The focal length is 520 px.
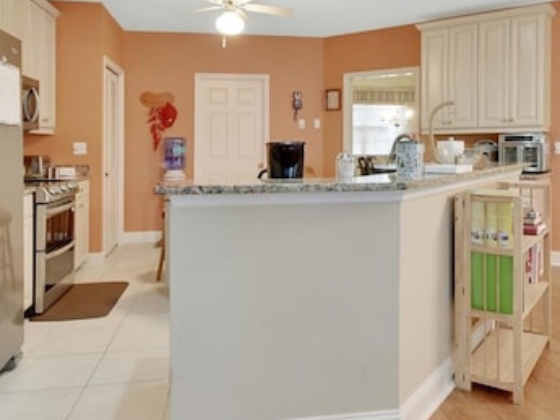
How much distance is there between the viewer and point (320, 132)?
6753mm

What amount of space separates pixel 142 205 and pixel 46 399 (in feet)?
13.8

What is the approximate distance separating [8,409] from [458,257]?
209cm

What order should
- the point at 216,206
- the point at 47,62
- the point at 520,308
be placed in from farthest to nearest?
the point at 47,62
the point at 520,308
the point at 216,206

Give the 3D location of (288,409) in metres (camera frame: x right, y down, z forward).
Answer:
(0.03, 0.73, 1.90)

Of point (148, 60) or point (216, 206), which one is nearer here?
point (216, 206)

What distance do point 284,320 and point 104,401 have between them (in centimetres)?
107

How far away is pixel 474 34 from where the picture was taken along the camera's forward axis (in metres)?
5.21

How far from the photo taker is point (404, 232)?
6.42 feet

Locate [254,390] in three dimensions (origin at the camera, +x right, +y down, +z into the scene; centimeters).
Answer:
(-9, 64, 187)

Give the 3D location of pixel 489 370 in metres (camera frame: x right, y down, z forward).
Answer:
(1.00, 0.77, 2.41)

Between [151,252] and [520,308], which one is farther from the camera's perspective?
[151,252]

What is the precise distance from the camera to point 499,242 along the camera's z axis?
7.26 ft

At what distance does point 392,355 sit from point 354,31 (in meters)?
5.23

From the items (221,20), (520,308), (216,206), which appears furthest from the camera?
(221,20)

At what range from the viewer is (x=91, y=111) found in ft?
17.6

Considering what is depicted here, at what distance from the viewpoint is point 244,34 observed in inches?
262

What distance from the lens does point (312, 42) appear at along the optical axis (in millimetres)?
6674

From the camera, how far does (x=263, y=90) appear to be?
263 inches

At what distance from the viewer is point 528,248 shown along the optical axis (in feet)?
7.88

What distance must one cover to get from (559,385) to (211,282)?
5.77 feet

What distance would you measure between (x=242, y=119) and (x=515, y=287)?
4.95 metres

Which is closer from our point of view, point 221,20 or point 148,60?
point 221,20
